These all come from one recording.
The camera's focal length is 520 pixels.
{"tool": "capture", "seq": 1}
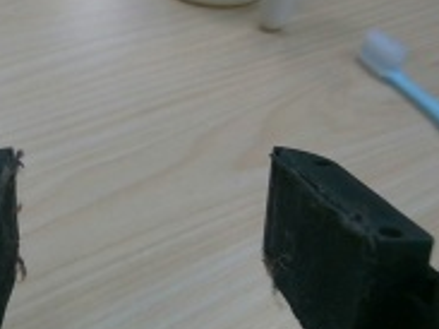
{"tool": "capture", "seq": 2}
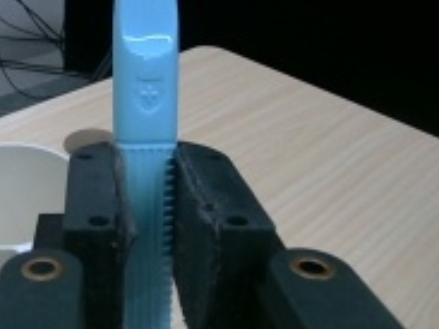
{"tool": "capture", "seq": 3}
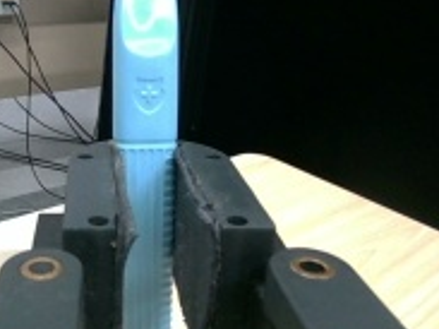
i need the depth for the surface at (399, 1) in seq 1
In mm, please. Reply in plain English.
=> The photo places the surface at (399, 1) in seq 1 at a depth of 447 mm.
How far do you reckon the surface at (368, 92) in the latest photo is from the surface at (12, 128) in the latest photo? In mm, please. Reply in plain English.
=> Taking depth into account, the surface at (368, 92) in the latest photo and the surface at (12, 128) in the latest photo are 1494 mm apart.
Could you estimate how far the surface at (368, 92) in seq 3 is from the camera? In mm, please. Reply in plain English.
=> Along the camera's viewing axis, the surface at (368, 92) in seq 3 is 1133 mm out.
